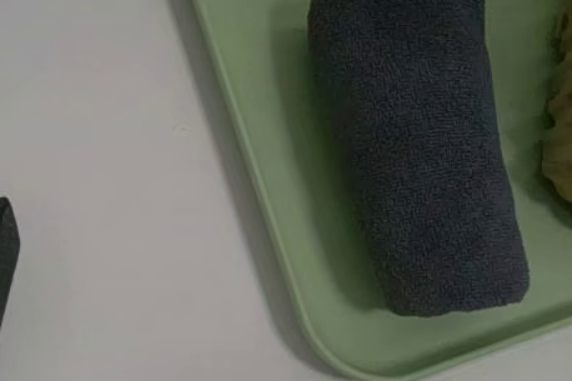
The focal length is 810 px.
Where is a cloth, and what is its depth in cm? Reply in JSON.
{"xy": [399, 20], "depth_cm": 28.9}
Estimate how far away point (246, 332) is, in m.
0.301
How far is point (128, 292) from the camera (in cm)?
29.5
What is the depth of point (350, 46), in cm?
29.0
